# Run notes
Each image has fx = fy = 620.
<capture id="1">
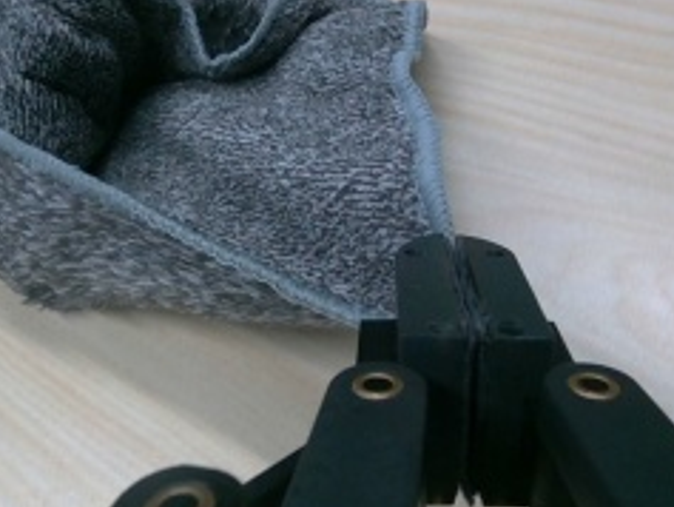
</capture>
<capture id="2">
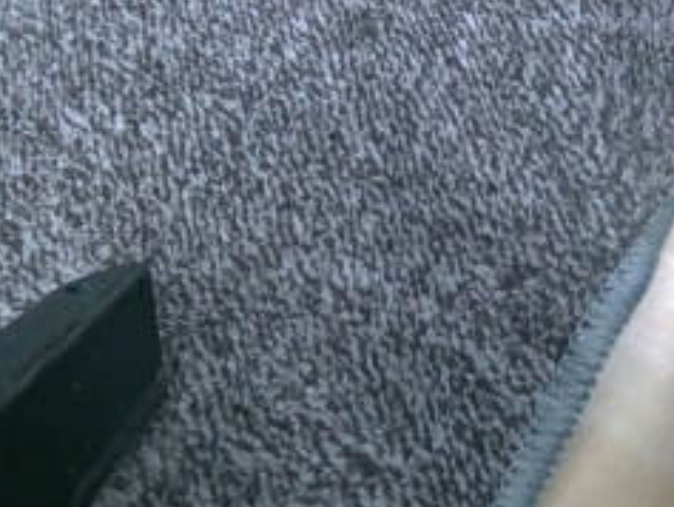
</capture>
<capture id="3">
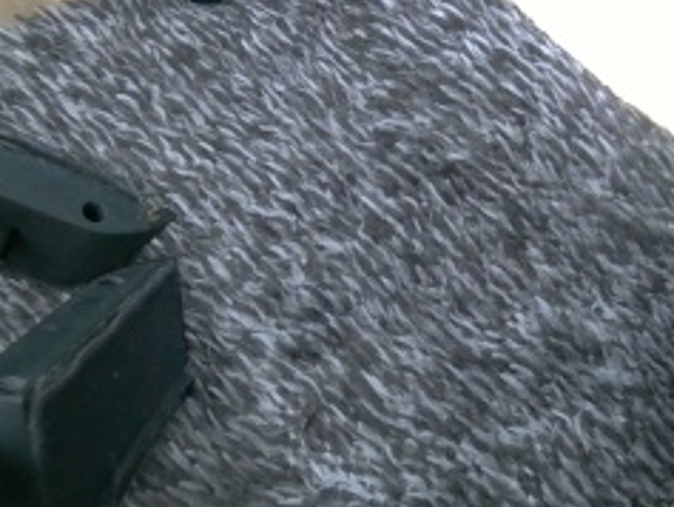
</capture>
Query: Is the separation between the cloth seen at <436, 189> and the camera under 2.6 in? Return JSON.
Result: {"estimate": false}
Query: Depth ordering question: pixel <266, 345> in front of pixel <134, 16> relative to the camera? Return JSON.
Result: {"estimate": true}
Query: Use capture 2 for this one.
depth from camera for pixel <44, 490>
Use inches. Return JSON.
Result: {"estimate_in": 2.5}
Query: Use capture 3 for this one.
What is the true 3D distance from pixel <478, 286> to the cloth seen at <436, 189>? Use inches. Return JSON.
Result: {"estimate_in": 0.7}
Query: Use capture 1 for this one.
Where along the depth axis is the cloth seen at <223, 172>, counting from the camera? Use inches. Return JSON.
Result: {"estimate_in": 7.3}
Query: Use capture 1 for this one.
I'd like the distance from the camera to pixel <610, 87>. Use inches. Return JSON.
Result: {"estimate_in": 8.0}
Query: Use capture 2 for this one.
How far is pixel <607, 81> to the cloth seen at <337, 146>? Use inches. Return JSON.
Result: {"estimate_in": 1.9}
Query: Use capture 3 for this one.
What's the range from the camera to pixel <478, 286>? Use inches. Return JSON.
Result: {"estimate_in": 3.6}
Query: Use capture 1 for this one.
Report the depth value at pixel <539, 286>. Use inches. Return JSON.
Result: {"estimate_in": 6.8}
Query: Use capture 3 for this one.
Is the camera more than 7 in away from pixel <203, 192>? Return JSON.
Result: {"estimate": false}
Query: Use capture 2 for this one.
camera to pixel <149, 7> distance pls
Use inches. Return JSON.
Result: {"estimate_in": 4.7}
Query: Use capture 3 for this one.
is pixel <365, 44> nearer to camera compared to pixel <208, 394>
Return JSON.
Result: {"estimate": false}
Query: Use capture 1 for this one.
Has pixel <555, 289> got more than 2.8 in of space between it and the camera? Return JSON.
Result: {"estimate": true}
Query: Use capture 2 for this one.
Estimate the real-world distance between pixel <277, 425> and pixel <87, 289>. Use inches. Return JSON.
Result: {"estimate_in": 1.2}
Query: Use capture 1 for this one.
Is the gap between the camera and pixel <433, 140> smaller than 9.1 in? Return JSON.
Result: {"estimate": true}
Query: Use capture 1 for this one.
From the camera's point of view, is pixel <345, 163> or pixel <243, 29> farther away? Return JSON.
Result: {"estimate": "pixel <243, 29>"}
